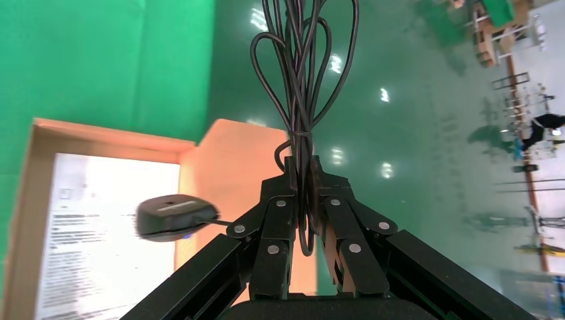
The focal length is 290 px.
Estimate the camera's range to the surface at (119, 147). Reply in plain English.
Answer: I'd say 38.7 cm.
Estimate the camera's range to the surface at (54, 48). Reply in plain English.
Answer: I'd say 35.7 cm.
Estimate the camera's range to the surface at (220, 123). Reply in plain English.
Answer: I'd say 42.1 cm.
Estimate the camera's range to the surface at (307, 142). Reply in plain English.
Answer: I'd say 14.1 cm.
